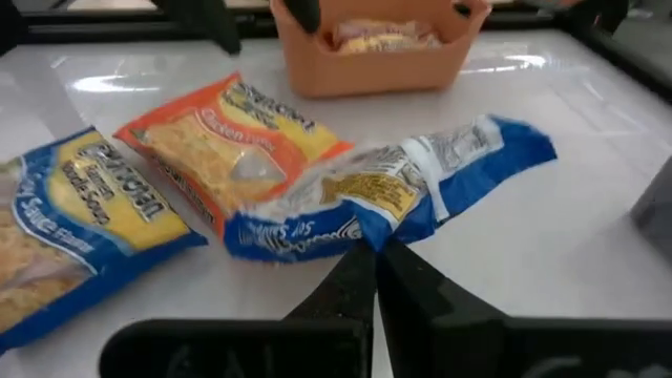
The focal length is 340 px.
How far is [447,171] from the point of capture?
12.7 cm

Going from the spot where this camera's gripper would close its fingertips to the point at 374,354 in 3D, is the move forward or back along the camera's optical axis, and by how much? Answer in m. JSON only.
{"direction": "forward", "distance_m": 0.065}

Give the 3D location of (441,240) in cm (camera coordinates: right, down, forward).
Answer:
(6.8, 3.3, 22.4)

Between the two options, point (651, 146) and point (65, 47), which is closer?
point (651, 146)

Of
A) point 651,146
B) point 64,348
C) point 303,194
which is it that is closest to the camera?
point 303,194

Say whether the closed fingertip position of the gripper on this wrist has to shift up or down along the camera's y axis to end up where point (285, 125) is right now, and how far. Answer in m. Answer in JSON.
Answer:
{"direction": "up", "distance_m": 0.067}

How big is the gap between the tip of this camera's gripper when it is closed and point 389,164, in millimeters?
31

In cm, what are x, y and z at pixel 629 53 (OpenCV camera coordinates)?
(33.9, -15.9, 39.2)

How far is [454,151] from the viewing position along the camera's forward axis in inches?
5.32

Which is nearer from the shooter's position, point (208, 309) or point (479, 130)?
point (479, 130)

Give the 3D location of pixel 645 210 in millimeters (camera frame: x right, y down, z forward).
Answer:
(206, 14, 226)

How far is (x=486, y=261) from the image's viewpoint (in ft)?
0.700

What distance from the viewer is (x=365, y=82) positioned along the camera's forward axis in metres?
0.324

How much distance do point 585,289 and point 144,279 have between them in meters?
0.262

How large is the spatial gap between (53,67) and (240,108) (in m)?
0.272

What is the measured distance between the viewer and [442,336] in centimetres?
5.2

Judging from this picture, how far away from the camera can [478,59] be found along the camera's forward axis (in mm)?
405

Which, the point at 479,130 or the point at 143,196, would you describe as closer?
the point at 479,130

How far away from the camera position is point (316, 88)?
322 mm

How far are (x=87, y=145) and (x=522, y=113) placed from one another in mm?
368

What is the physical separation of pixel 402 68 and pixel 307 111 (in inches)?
3.86

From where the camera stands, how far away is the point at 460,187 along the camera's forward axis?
0.418 feet

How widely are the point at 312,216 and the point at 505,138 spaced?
9.2cm

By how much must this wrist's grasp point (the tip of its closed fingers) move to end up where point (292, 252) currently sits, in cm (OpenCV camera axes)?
(-2.7, 0.4, 1.1)

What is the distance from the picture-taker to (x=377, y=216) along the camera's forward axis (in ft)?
0.334

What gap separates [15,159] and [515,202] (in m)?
0.343

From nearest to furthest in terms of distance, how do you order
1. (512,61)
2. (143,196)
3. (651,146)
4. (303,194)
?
(303,194)
(143,196)
(651,146)
(512,61)
